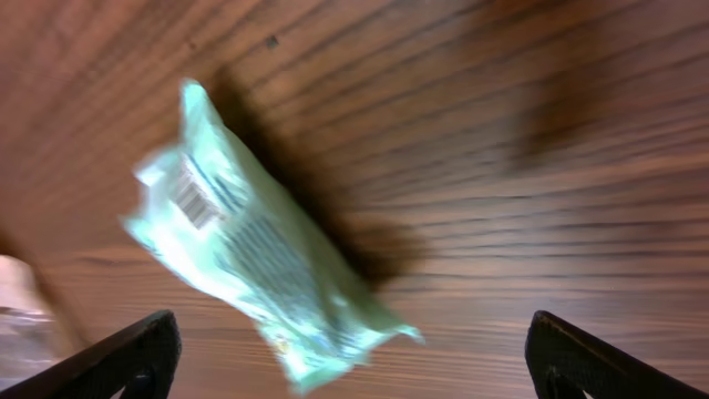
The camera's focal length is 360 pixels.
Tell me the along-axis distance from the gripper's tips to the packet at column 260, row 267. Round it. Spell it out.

three centimetres

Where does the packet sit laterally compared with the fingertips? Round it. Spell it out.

three centimetres to the left

